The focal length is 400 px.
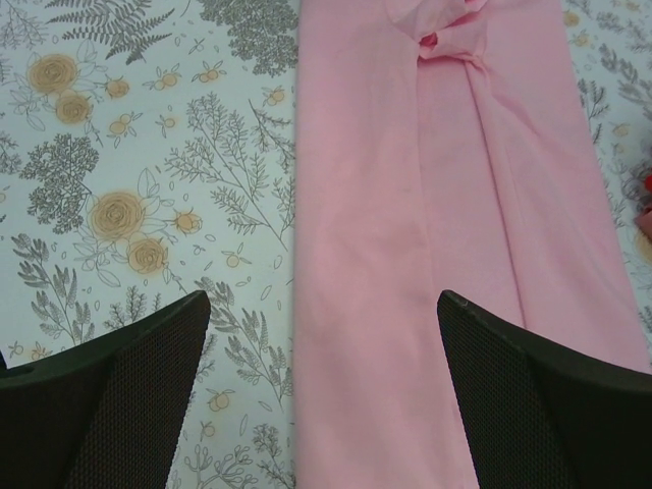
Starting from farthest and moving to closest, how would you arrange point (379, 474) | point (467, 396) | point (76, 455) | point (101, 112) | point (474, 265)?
point (101, 112) > point (474, 265) > point (379, 474) > point (467, 396) > point (76, 455)

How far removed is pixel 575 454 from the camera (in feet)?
0.222

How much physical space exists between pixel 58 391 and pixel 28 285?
0.917 ft

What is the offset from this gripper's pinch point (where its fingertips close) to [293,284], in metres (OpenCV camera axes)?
(-0.023, 0.007, 0.148)

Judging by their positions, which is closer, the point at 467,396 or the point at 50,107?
the point at 467,396

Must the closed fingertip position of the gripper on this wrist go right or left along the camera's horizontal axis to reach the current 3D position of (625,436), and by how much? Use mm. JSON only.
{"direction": "right", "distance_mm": 44}

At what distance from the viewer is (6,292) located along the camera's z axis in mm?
285

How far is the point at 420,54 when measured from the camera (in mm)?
352

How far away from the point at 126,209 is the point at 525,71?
36.5 cm

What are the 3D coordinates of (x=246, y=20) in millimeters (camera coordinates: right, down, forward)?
(-74, -209, 364)

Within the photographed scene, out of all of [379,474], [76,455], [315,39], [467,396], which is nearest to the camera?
[76,455]

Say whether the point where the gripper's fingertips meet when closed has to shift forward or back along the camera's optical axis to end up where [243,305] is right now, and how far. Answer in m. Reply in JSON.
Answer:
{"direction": "forward", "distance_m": 0.143}

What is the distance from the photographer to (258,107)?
1.110 feet

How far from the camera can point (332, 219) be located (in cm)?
31.1

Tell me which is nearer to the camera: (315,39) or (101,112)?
(101,112)

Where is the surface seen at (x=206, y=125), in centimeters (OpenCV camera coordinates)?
(-10.0, -10.2, 33.1)

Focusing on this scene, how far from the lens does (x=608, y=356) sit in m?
0.295

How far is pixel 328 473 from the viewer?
0.264 meters

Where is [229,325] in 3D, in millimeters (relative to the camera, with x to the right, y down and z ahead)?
(-69, 55, 287)

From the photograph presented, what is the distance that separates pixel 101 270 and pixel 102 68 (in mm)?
180

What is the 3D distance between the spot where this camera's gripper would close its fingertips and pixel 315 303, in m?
0.146

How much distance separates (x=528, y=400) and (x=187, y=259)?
261 millimetres

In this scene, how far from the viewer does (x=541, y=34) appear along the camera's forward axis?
14.85 inches

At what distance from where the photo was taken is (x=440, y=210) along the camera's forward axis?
320 mm

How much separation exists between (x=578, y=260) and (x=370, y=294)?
16.9 cm

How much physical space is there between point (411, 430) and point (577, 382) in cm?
23.0
